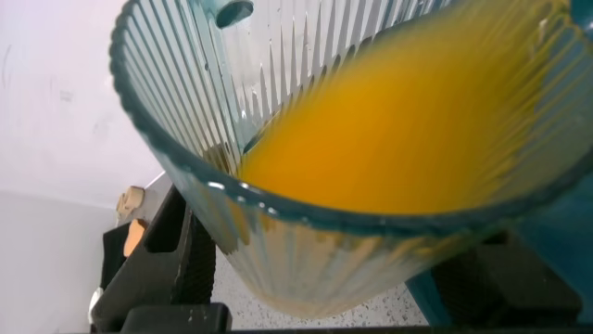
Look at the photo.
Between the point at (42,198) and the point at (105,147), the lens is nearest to the point at (105,147).
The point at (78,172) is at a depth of 78 centimetres.
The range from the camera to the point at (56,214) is 91 centimetres.
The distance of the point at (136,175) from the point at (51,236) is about 35 centimetres.
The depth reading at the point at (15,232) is 82 centimetres.
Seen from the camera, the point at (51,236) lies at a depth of 89 centimetres.
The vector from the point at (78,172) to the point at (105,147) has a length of 16 centimetres.
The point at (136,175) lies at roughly 83 centimetres from the camera.
